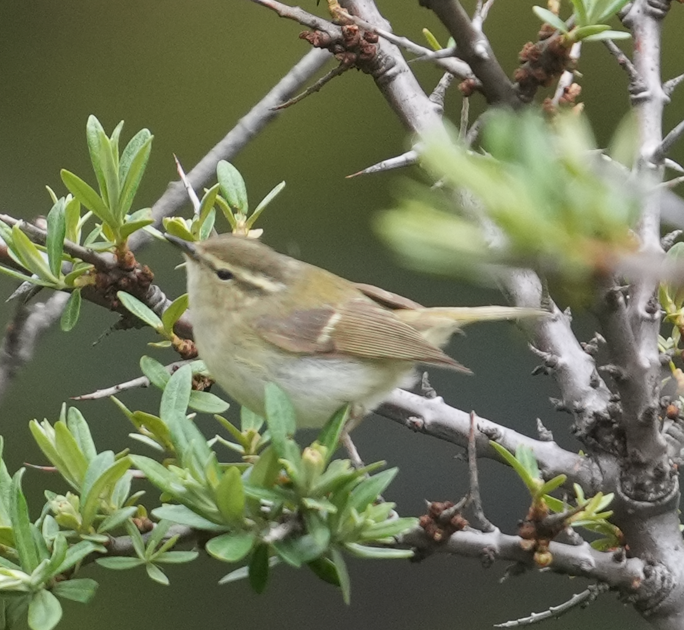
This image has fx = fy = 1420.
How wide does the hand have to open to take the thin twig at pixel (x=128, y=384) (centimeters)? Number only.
0.2

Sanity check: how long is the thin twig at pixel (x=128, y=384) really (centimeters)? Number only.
3.6

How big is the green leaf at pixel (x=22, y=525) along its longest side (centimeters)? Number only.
2.3

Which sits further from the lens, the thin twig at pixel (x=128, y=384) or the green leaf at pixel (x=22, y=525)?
thin twig

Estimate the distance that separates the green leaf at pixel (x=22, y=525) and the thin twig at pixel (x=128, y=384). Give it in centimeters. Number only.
7.8

